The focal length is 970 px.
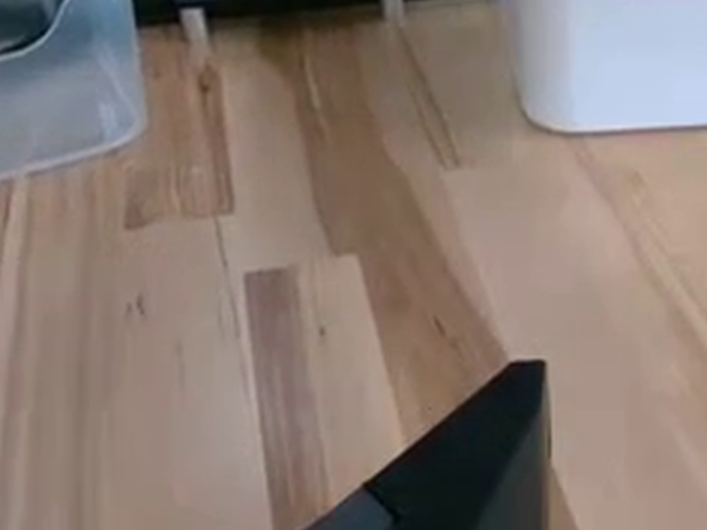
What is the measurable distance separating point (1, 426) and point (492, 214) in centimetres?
19.5

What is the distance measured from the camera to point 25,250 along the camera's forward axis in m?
0.42

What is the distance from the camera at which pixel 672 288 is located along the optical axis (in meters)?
0.37

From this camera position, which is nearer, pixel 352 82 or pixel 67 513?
pixel 67 513

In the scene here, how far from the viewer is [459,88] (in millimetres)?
494

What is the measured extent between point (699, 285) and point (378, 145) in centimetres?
16.7

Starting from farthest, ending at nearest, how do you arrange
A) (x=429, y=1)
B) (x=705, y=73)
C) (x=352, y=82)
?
1. (x=429, y=1)
2. (x=352, y=82)
3. (x=705, y=73)

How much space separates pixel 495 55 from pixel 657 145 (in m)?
0.12

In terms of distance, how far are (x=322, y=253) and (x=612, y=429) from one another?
0.470 ft

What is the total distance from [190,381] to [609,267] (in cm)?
16.2

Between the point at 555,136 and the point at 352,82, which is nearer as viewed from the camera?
the point at 555,136

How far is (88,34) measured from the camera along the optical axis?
43.6 centimetres

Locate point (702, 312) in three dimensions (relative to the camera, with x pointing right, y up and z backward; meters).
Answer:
(0.133, -0.019, -0.355)

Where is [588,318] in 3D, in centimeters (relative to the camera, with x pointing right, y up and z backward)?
(8.9, -2.1, -36.1)

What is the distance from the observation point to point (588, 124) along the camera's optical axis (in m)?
0.45

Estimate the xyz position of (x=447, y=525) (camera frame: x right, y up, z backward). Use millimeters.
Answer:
(7, -18, -69)

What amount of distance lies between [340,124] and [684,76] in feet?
0.54

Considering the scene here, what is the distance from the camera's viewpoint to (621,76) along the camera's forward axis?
426mm

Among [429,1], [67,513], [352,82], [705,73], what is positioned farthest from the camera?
[429,1]

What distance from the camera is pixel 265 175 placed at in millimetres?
449

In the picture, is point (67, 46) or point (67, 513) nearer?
point (67, 513)

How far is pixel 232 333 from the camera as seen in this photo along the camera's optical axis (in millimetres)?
374

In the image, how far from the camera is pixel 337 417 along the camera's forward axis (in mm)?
339
